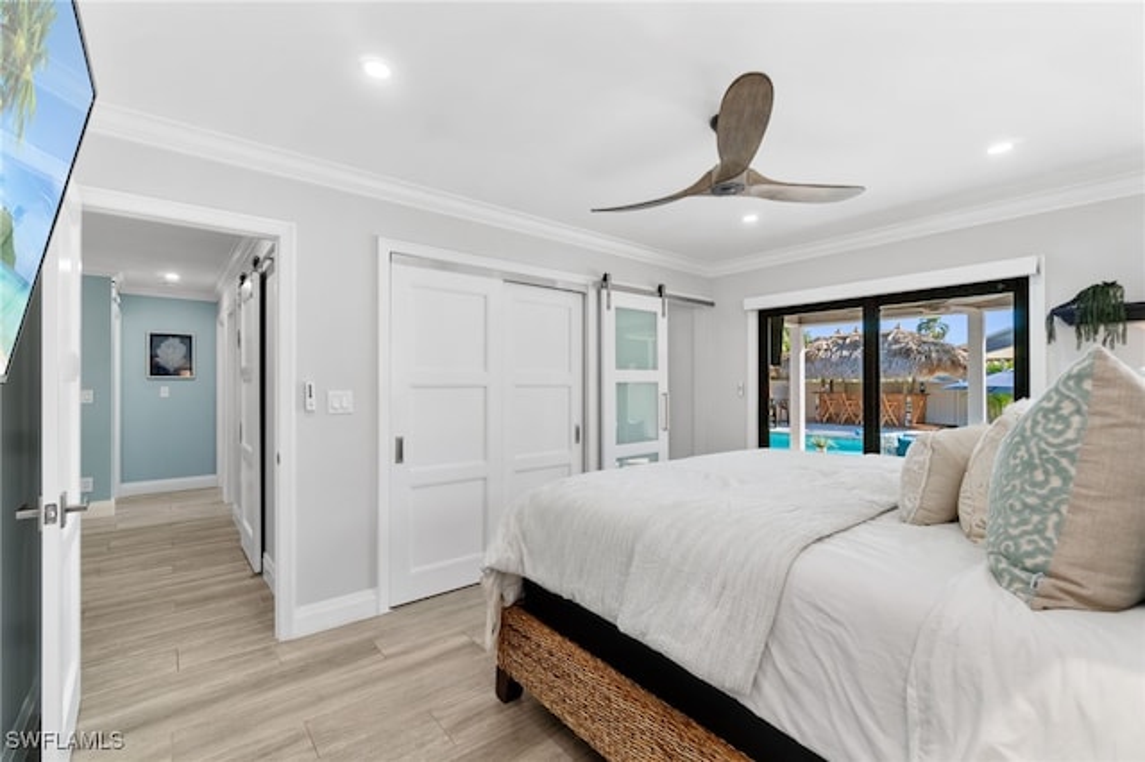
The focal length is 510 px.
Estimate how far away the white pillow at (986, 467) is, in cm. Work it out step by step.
Edges: (1021, 399), (971, 540)
True span ≈ 40.3 cm
Span in pixels = √((1021 − 971)² + (540 − 399)²) = 150 px
Depth = focal length × true span ÷ span in pixels = 510 × 40.3 ÷ 150 = 137.0 cm
